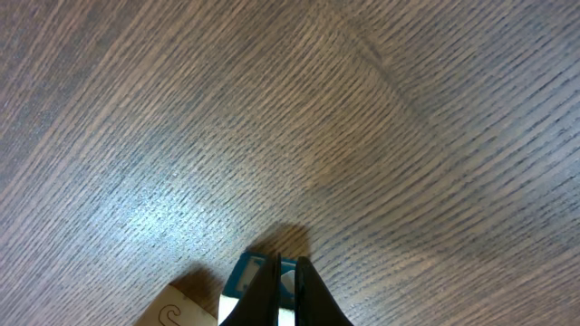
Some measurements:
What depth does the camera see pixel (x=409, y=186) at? About 110 millimeters from the camera.
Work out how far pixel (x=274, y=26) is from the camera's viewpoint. Somewhere near 104 millimeters.
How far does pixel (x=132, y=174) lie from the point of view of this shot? 125 millimeters.
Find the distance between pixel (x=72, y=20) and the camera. Close to 114 millimeters.
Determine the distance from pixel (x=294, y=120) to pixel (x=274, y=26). About 34 millimeters apart.
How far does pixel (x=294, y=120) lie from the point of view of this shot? I'd say 111 millimeters.
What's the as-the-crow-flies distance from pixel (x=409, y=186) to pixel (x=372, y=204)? Just about 15 millimeters.
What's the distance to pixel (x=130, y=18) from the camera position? 111 millimeters.
